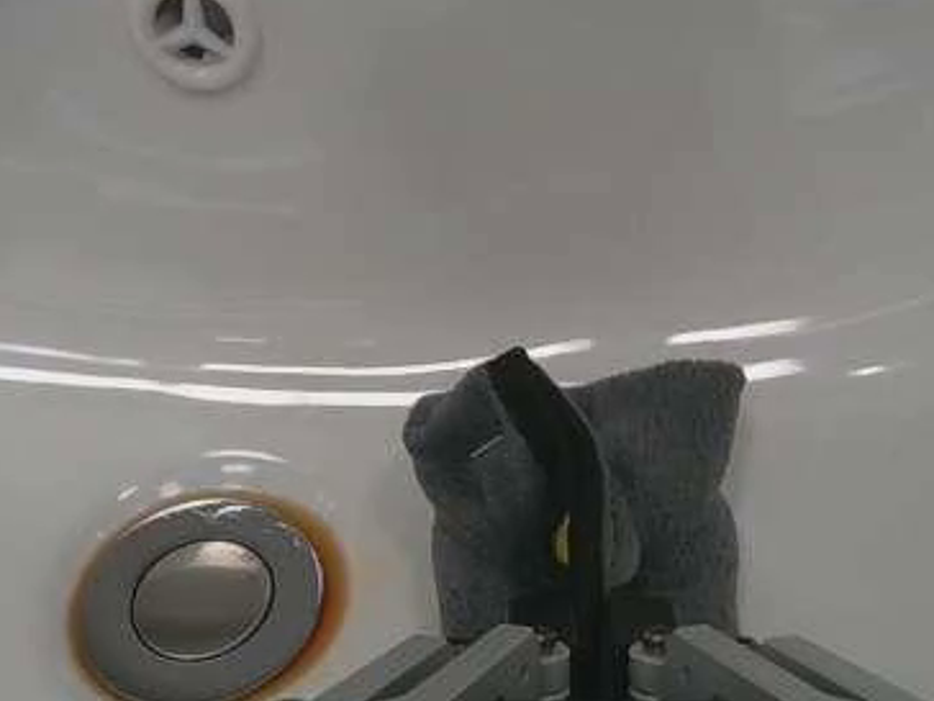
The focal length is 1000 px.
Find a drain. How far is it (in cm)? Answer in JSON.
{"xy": [201, 604], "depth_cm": 25.0}
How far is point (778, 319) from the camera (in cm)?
26.6
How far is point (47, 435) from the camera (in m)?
0.268
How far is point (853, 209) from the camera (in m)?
0.251
